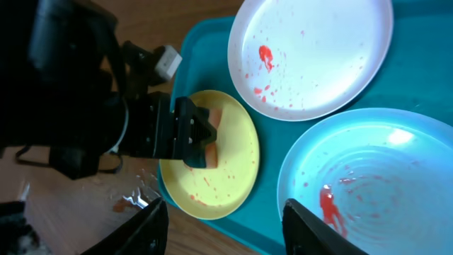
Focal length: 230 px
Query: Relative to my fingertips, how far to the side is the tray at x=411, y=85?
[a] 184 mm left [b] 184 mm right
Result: b
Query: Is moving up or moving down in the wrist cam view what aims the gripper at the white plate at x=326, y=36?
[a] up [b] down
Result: a
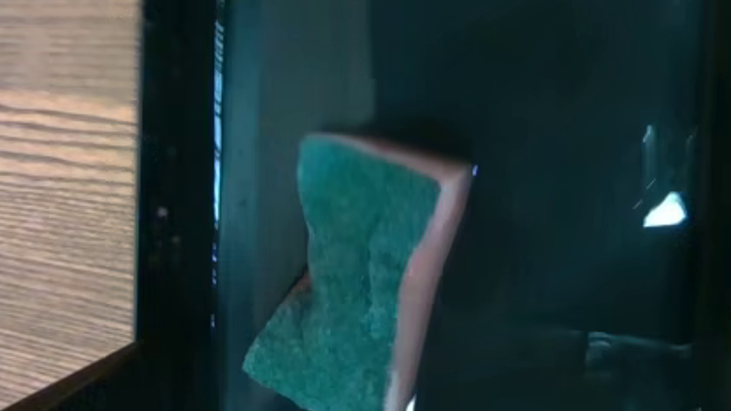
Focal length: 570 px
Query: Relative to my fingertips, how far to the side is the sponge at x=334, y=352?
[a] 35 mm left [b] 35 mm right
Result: a
